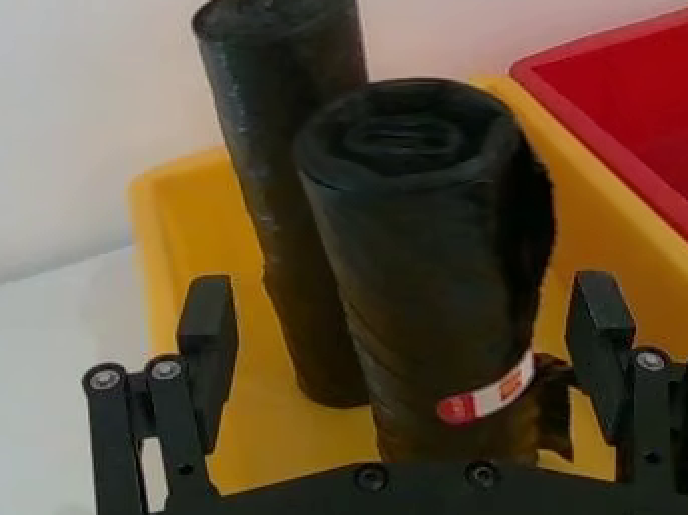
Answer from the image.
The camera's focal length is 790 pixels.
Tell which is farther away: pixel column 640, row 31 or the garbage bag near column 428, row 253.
Pixel column 640, row 31.
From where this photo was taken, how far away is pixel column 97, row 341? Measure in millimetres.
379 mm.
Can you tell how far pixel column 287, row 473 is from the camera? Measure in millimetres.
300 mm.
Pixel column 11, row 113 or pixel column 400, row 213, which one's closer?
Pixel column 400, row 213.
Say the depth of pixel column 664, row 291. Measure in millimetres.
257 mm.
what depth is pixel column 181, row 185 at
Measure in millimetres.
357 mm.
